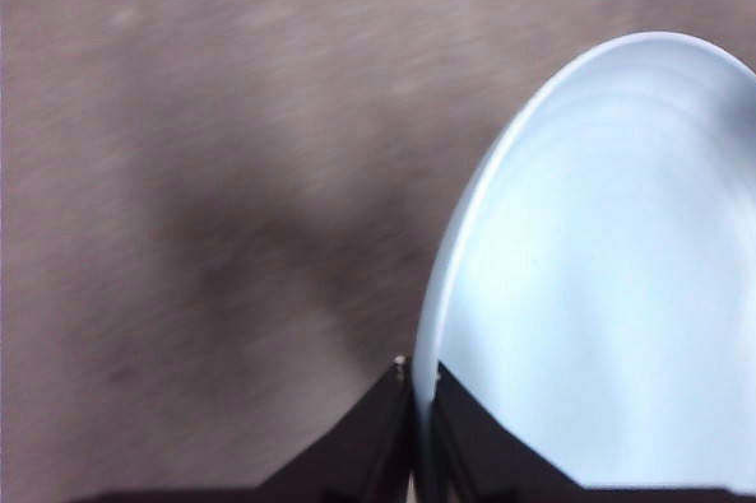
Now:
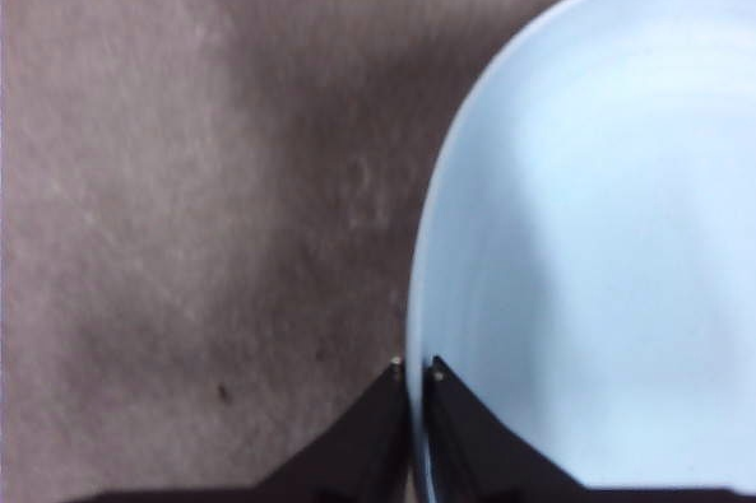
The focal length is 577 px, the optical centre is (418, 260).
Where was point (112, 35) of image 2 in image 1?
[49, 155]
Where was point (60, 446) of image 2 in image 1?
[16, 414]
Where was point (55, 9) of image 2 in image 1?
[8, 141]
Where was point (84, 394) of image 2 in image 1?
[33, 378]
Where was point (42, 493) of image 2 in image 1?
[3, 447]
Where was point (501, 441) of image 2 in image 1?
on the gripper
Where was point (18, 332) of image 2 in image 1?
out of view
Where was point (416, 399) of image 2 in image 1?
on the gripper
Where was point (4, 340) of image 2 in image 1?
out of view
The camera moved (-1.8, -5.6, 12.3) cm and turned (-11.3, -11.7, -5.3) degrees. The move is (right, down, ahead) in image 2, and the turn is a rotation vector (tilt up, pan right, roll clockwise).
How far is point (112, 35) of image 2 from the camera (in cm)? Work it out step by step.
Same point in image 1: (49, 155)
Lens distortion: small
With the camera's turn undone = (49, 155) rotated by (11.3, 11.7, 5.3) degrees = (197, 21)
Disparity in x = 197 - 112 = 85 px
Pixels from centre = 197 - 418 = -221 px
Depth = (focal length * move right - pixels from centre * move ahead) / disparity = (577 * (-1.8) - (-221) * 12.3) / 85 = (-1038.6 - (-2718.3)) / 85 = 1679.7 / 85 = 19.8 cm
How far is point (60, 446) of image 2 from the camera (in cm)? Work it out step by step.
Same point in image 1: (16, 414)
Lens distortion: small
With the camera's turn undone = (16, 414) rotated by (11.3, 11.7, 5.3) degrees = (173, 259)
Disparity in y = 259 - 446 = -187 px
Pixels from centre = 259 - 260 = -1 px
Depth = (focal length * move down - pixels from centre * move ahead) / disparity = (577 * (-5.6) - (-1) * 12.3) / (-187) = (-3231.2 - (-12.3)) / (-187) = -3218.9 / (-187) = 17.2 cm
